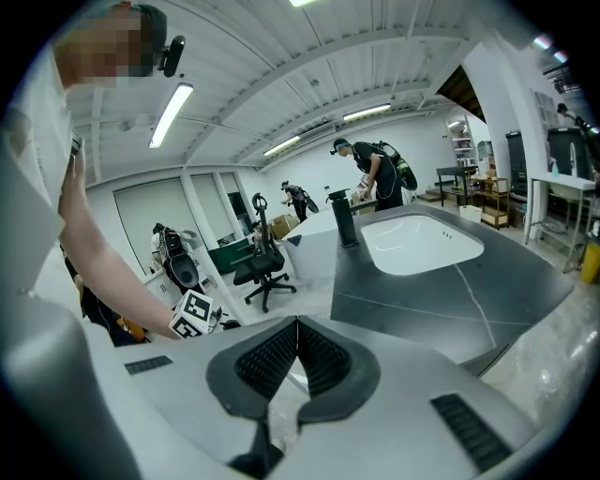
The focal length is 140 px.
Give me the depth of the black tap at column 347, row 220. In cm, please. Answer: 42.4 cm
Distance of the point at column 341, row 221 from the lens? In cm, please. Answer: 42.9 cm
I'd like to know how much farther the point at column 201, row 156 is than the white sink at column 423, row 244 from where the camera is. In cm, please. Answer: 225.2 cm
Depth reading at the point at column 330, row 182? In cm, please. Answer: 430.4 cm
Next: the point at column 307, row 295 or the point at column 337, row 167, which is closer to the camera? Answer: the point at column 307, row 295
